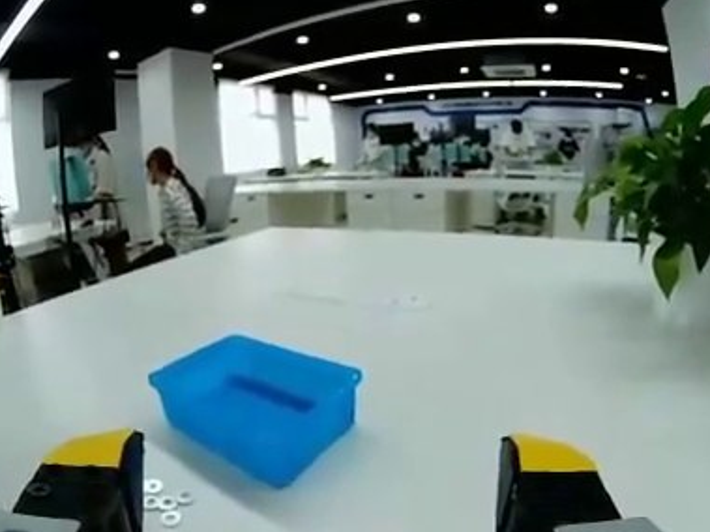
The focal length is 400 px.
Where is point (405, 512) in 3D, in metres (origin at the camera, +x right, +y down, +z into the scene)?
(0.040, 0.175, 0.241)

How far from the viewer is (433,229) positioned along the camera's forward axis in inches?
109.14

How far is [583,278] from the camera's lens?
27.29 inches

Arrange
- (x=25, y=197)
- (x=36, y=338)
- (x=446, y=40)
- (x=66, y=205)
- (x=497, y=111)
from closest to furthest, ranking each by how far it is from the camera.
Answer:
(x=36, y=338)
(x=66, y=205)
(x=25, y=197)
(x=446, y=40)
(x=497, y=111)

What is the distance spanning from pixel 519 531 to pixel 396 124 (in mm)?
5648

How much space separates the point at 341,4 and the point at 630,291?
150.20 inches

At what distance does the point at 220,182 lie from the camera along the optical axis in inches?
94.48

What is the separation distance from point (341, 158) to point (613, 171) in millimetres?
5056

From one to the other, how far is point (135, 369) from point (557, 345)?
1.764 feet

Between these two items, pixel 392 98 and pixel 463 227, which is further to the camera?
pixel 392 98

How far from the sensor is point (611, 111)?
423.5 centimetres

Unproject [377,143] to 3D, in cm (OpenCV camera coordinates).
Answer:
(33.0, -169.2, 529.9)

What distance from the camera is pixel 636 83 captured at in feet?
13.056

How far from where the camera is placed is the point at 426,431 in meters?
0.330

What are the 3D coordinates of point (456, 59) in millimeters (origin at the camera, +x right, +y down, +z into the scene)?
(1428, -2770, 4719)

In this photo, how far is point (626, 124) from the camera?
162.86 inches

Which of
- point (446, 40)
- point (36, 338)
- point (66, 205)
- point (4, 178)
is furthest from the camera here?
point (446, 40)

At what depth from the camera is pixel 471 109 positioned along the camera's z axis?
498.2 centimetres

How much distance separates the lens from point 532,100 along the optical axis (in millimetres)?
4658

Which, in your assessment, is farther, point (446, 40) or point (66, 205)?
point (446, 40)

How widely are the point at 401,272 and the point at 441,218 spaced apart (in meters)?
2.017

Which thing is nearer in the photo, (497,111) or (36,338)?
(36,338)

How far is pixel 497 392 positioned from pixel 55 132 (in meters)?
2.141
